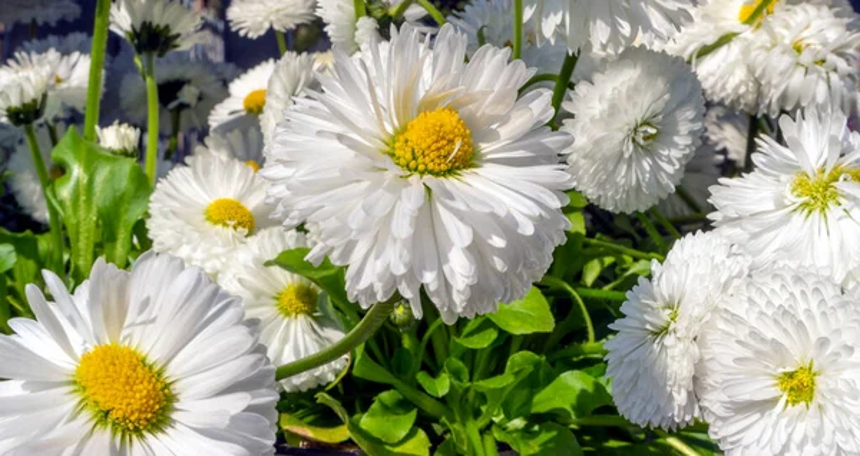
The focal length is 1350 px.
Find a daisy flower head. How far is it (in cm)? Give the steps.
Pixel: (424, 174)
Endpoints: (293, 108), (562, 240)
Span in pixels = √((562 - 293)² + (240 - 108)²) = 300 px
Real span ≈ 4.6 cm
Depth = focal length × real span / span in pixels = 1350 × 4.6 / 300 = 20.7 cm
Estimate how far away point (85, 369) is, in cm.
20.9
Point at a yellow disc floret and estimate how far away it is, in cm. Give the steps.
Pixel: (123, 389)
Endpoints: (80, 357), (166, 422)
Span in pixels = √((166 - 80)² + (422 - 357)²) = 108 px
Real span ≈ 1.7 cm
Depth = focal length × real span / span in pixels = 1350 × 1.7 / 108 = 21.2 cm
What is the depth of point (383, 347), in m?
0.289
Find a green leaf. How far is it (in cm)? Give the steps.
Pixel: (98, 200)
Endpoints: (73, 126), (109, 261)
Span in pixels = √((109 - 73)² + (261 - 126)²) = 140 px
Real span ≈ 3.1 cm
Depth = focal length × real span / span in pixels = 1350 × 3.1 / 140 = 29.9 cm
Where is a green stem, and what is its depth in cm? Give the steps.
Pixel: (50, 207)
Endpoints: (30, 124), (62, 276)
Span in pixels = √((62 - 30)² + (276 - 124)²) = 155 px
Real span ≈ 3.6 cm
Depth = focal length × real span / span in pixels = 1350 × 3.6 / 155 = 31.4 cm
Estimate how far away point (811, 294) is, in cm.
22.6
